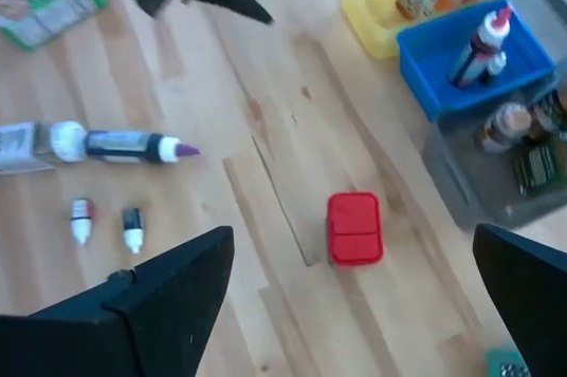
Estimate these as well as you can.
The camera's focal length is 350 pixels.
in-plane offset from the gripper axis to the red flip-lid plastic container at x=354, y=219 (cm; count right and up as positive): 1.1, -8.1
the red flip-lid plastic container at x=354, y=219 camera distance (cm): 30.9
